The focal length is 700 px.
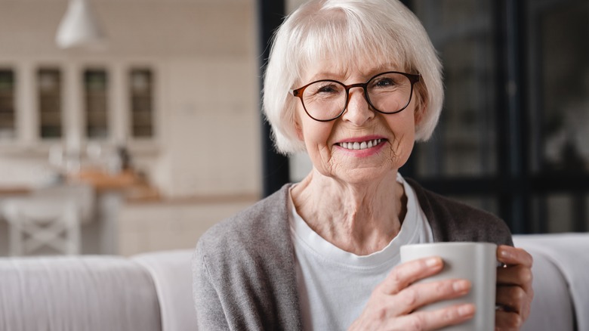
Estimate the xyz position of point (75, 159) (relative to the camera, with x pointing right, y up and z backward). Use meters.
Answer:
(-1.91, 0.06, -6.07)

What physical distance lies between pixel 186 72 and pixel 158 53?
36cm

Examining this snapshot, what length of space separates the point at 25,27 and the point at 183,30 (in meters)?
1.49

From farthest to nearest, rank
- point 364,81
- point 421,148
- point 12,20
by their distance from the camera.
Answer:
point 12,20
point 421,148
point 364,81

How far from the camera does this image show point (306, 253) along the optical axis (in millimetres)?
1010

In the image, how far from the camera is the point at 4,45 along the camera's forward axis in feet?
21.7

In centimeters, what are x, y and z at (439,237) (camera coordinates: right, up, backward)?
(22, -11, -105)

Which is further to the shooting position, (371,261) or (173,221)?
(173,221)

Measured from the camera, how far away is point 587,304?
4.40ft

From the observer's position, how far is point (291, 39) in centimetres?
96

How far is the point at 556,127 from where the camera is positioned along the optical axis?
291cm

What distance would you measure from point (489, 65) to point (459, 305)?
2.30 m

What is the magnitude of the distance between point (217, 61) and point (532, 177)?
4.42 meters

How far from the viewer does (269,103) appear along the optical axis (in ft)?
3.34

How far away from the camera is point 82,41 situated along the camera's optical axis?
4.49m

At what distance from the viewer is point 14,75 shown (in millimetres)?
6598

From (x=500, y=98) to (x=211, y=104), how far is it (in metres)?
4.25

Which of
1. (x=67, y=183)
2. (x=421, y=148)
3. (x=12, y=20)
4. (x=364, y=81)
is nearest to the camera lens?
(x=364, y=81)

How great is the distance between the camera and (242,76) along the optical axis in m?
6.78

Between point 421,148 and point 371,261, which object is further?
point 421,148

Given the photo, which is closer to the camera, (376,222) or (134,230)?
(376,222)

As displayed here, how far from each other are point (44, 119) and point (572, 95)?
203 inches

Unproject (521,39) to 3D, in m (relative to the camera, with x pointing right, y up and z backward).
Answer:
(0.90, 0.50, -2.78)
